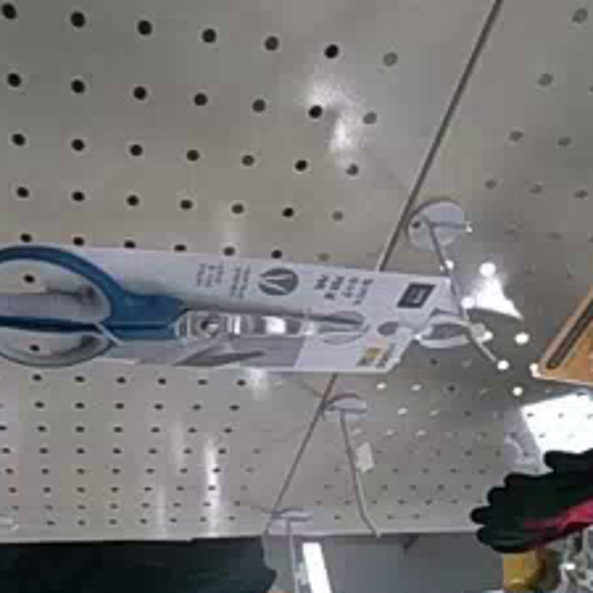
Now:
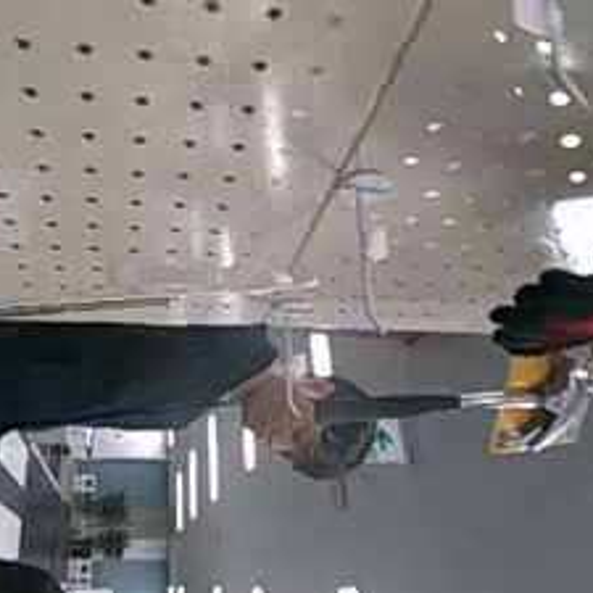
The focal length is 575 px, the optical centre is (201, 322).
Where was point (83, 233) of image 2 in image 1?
[106, 458]
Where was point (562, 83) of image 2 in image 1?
[485, 326]
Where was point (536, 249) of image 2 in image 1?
[500, 450]
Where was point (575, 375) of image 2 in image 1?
[565, 568]
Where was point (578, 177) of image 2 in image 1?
[518, 391]
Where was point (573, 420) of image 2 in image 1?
out of view
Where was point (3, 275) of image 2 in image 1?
[29, 499]
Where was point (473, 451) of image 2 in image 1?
out of view
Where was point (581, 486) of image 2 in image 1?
out of view
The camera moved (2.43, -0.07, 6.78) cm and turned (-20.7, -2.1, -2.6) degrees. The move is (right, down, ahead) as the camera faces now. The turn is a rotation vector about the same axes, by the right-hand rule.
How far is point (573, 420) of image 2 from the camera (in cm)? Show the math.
In image 1: out of view, so can't triangulate
Depth by eye ≈ 53.6 cm
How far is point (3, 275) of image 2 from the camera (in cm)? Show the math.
In image 1: (29, 499)
Lens distortion: small
With the camera's turn undone = (29, 499) rotated by (20.7, 2.1, 2.6) degrees = (55, 278)
Shift in x = 55 - 3 = 52 px
Pixels from centre = 55 - 201 = -146 px
Depth = (focal length × move right - pixels from centre × move ahead) / shift = (575 × 2.43 - (-146) × 6.78) / 52 = (1397.25 - (-989.88)) / 52 = 2387.13 / 52 = 45.9 cm
